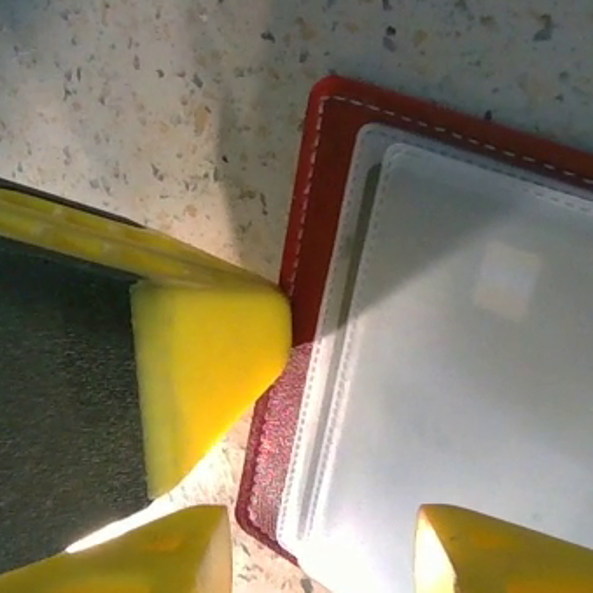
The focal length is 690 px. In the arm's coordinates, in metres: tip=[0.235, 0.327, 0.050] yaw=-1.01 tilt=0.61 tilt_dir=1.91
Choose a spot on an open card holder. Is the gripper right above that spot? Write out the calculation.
Open card holder: at (537, 348)
Spot straight below the gripper: (438, 422)
Offset right in the picture ≈ 0.016 m
Offset up in the picture ≈ 0.018 m
Picture right, in the arm's axes = (cos(yaw), sin(yaw)) = (cos(-1.01), sin(-1.01)) = (0.532, -0.847)
Picture up, in the arm's axes = (-sin(yaw), cos(yaw)) = (0.847, 0.532)
Move = offset right × picture right + offset up × picture up = 0.016 × (0.532, -0.847) + 0.018 × (0.847, 0.532) = (0.024, -0.004) m
Target = tip + move = (0.235, 0.327) + (0.024, -0.004) = (0.259, 0.323) m
Length of the move = √(0.024² + (-0.004)²) = 0.024 m
Lined up (within 0.02 m)? 0.024 ≥ 0.02, so no
